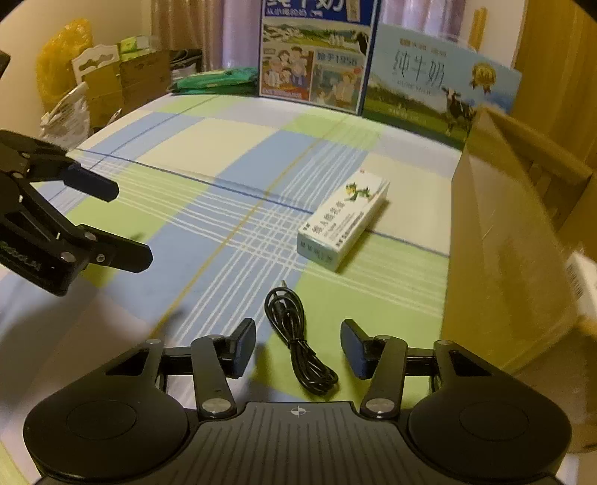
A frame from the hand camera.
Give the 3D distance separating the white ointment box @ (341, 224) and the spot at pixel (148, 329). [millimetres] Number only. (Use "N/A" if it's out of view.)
174
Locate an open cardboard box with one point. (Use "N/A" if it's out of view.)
(504, 243)
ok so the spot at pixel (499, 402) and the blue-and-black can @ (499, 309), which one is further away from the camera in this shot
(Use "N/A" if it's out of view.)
N/A
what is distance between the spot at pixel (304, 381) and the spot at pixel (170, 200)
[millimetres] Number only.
234
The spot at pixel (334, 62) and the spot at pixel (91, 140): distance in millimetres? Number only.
477
